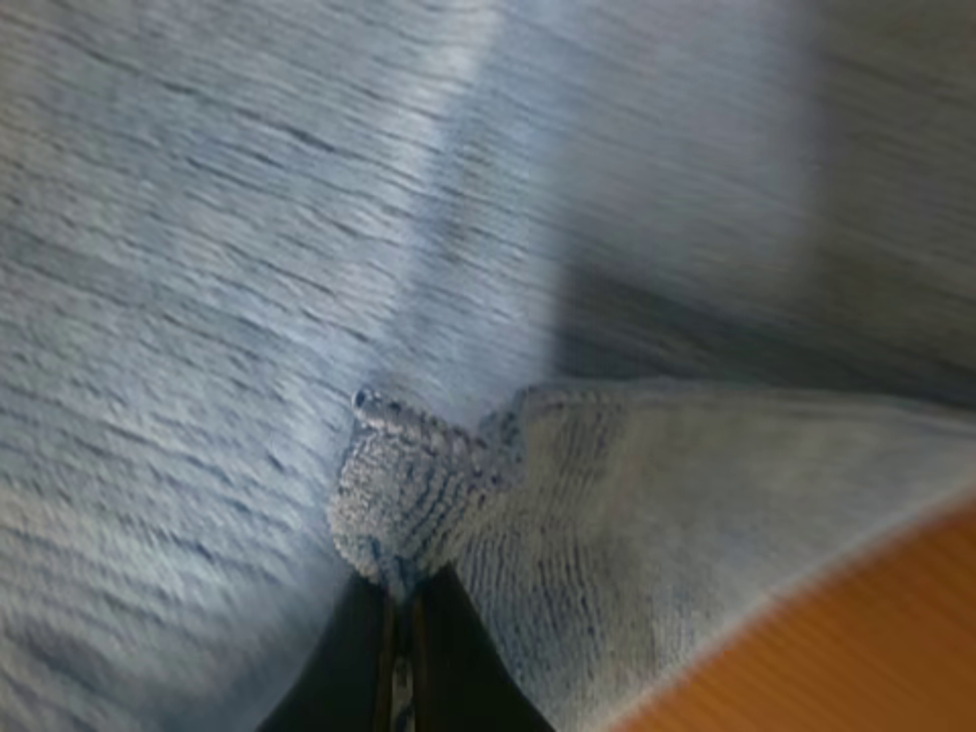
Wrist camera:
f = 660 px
1. Give the sideways, vertical and forward/back distances from the fingertips to the cloth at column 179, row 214.
51 millimetres to the left, 38 millimetres up, 84 millimetres forward.
